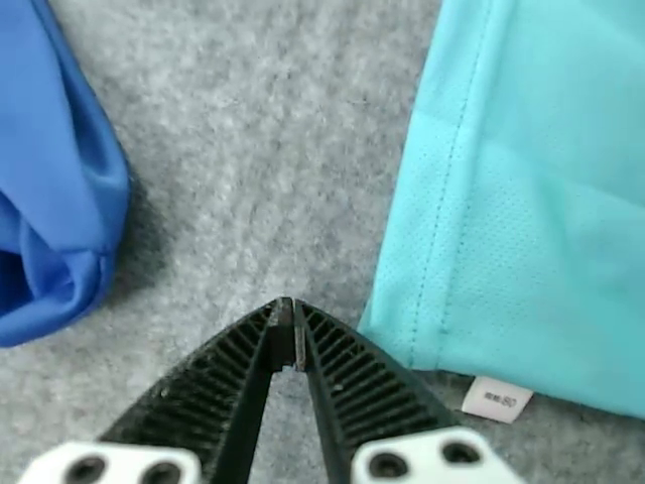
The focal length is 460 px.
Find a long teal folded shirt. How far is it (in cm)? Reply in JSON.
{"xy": [524, 202], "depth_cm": 11.8}
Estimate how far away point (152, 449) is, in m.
0.075
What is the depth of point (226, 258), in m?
0.138
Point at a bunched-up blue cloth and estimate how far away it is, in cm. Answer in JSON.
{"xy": [50, 202], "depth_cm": 11.4}
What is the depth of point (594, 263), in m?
0.117
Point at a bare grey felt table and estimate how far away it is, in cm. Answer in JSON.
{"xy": [263, 151], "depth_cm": 13.6}
